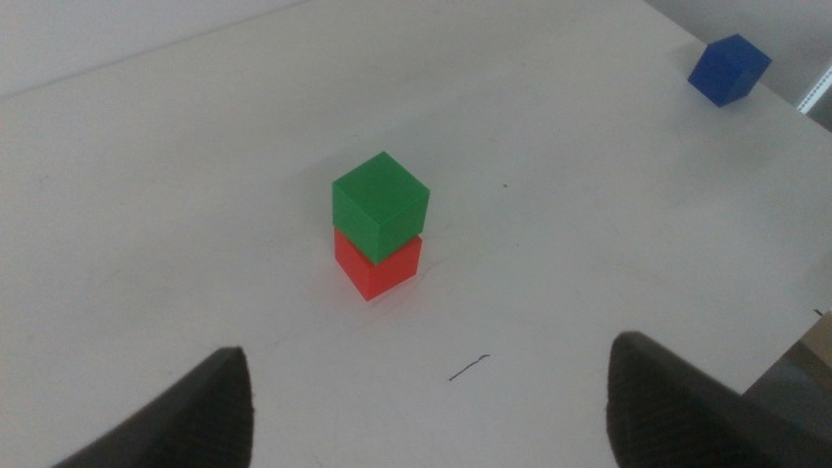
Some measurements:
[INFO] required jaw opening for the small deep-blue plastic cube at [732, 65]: 6.3 cm.
